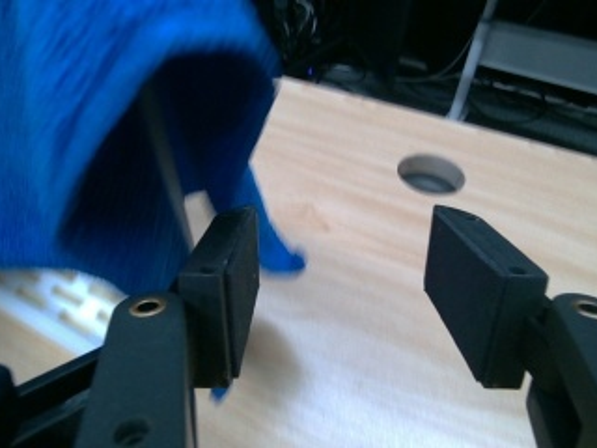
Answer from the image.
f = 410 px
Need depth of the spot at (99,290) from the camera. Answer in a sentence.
Seen from the camera, the spot at (99,290) lies at a depth of 20.5 centimetres.
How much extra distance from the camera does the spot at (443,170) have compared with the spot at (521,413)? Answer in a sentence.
The spot at (443,170) sits deeper in the scene than the spot at (521,413), by 13.3 centimetres.
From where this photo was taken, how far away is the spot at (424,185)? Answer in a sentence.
The image puts the spot at (424,185) at a depth of 30.1 centimetres.
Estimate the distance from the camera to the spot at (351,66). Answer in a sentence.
The image puts the spot at (351,66) at a depth of 190.6 centimetres.
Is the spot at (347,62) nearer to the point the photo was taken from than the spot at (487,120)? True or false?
False.
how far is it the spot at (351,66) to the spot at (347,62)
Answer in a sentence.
The distance of the spot at (351,66) from the spot at (347,62) is about 3.7 centimetres.
